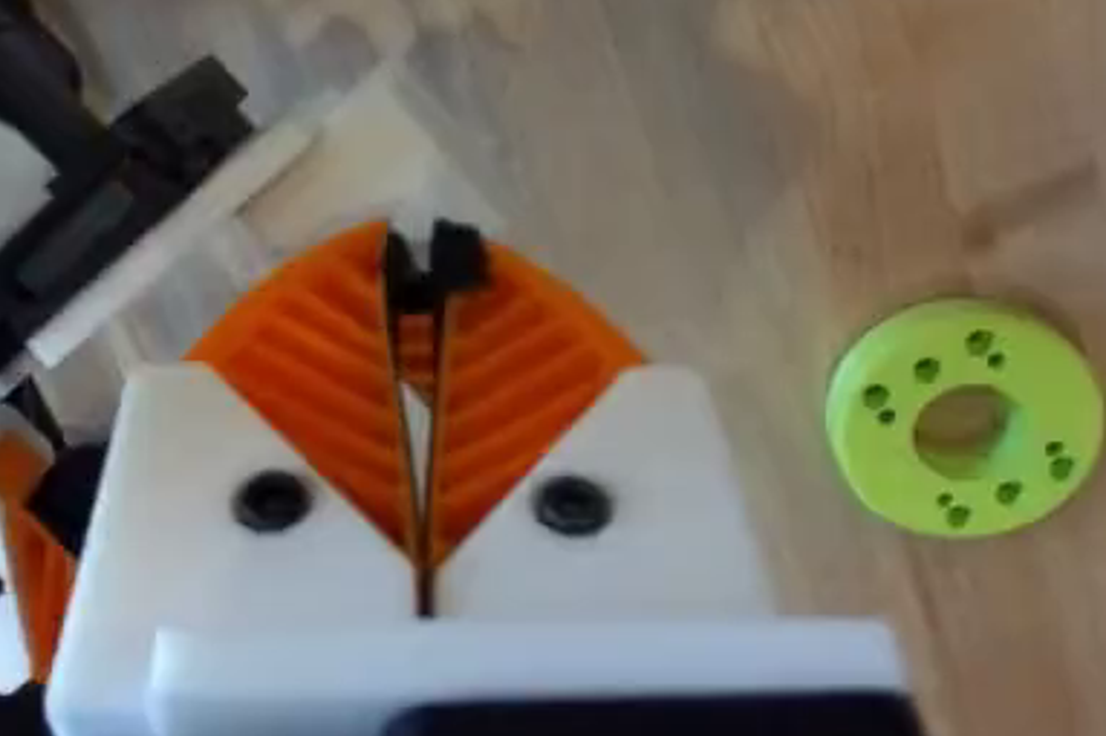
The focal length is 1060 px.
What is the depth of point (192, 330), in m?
0.426
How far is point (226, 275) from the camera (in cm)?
41.6
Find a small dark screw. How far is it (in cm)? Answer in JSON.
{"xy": [570, 500], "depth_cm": 12.3}
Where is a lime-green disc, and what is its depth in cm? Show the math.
Position in the image: (960, 353)
Edges: (964, 301), (964, 535)
Size in the image = 535 - 301 = 234 px
True size ≈ 8.7 cm
Distance from the camera = focal length * true size / size in the image = 1060 * 8.7 / 234 = 39.4 cm
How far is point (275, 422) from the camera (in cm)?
13.8
